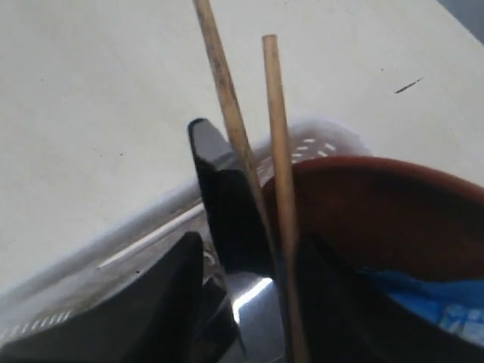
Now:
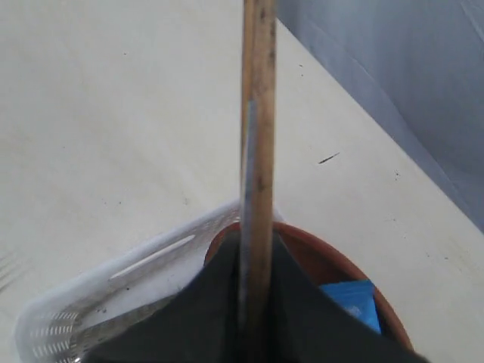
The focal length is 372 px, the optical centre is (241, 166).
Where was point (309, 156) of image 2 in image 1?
[382, 83]
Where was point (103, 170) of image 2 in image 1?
[95, 110]
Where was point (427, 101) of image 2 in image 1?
out of view
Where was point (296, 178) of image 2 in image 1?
[363, 114]
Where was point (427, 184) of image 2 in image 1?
out of view
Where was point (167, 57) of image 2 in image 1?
out of view
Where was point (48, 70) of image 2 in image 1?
out of view
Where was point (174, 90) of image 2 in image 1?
out of view
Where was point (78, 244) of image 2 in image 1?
[65, 212]
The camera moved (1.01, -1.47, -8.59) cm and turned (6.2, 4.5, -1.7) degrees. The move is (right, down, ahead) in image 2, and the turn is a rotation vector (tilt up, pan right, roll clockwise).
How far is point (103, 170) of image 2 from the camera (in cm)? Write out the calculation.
In image 1: (95, 110)
Lens distortion: small
Without the rotation = (95, 110) rotated by (-6.2, -4.5, 1.7) degrees = (63, 145)
Disparity in x = 63 - 103 = -40 px
Pixels from centre = 63 - 241 = -178 px
Depth = (focal length * move right - pixels from centre * move ahead) / disparity = (372 * 1.01 - (-178) * (-8.59)) / (-40) = (375.72 - 1529.02) / (-40) = -1153.3 / (-40) = 28.8 cm
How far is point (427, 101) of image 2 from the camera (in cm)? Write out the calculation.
In image 1: out of view, so can't triangulate
Depth ≈ 71.0 cm
